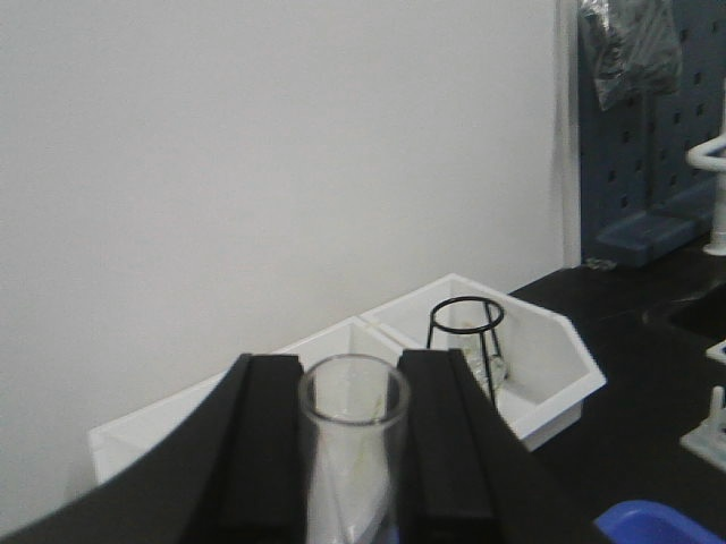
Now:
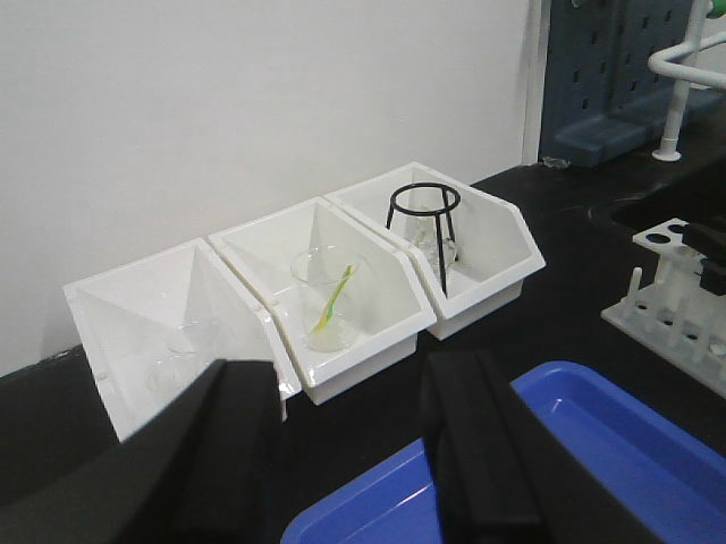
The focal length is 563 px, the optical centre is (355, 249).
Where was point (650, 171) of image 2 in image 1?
[704, 267]
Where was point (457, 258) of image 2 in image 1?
[507, 376]
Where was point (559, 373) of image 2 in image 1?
[640, 515]
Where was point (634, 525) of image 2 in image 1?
on the gripper
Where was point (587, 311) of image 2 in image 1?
[661, 436]
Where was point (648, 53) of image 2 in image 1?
[684, 148]
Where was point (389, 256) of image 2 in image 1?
hidden
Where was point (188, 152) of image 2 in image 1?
[220, 280]
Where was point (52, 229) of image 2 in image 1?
[83, 368]
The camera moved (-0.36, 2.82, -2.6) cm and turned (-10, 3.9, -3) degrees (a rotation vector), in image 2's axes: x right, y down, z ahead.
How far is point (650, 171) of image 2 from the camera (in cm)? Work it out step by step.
Match in image 1: (704, 267)
Lens distortion: small
With the camera's turn undone = (704, 267) rotated by (10, -3.9, 3) degrees = (656, 186)
Disparity in y = 186 - 171 = 15 px
Pixels from centre = 186 - 249 = -63 px
Depth = (focal length * move down - pixels from centre * move ahead) / disparity = (563 * 2.82 - (-63) * (-2.6)) / 15 = (1587.66 - 163.8) / 15 = 1423.86 / 15 = 94.9 cm
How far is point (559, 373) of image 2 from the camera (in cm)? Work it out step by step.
Match in image 1: (640, 515)
Lens distortion: small
With the camera's turn undone = (640, 515) rotated by (10, -3.9, 3) degrees = (567, 409)
Disparity in y = 409 - 373 = 36 px
Pixels from centre = 409 - 249 = 160 px
Depth = (focal length * move down - pixels from centre * move ahead) / disparity = (563 * 2.82 - 160 * (-2.6)) / 36 = (1587.66 - (-416)) / 36 = 2003.66 / 36 = 55.7 cm
